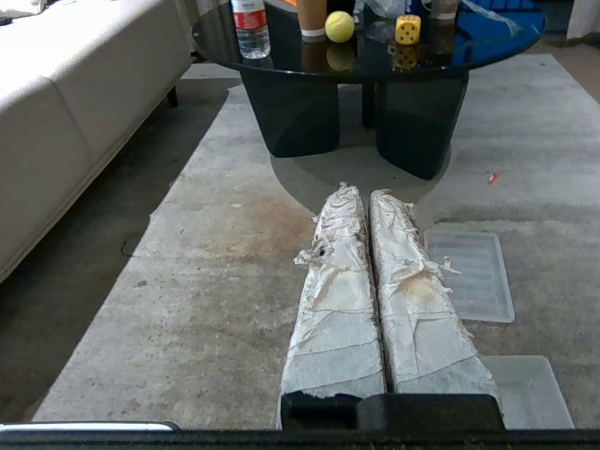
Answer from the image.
Depth to point x=420, y=61, please.
=> 31.8 inches
Say whether point x=87, y=299 is located less than 50 inches from the camera that shot this.
=> yep
Check the photo: how much farther is point x=403, y=123 than point x=257, y=380?
=> 14.1 inches
Point x=112, y=252 nearer to the lens than point x=149, y=324?
=> nope
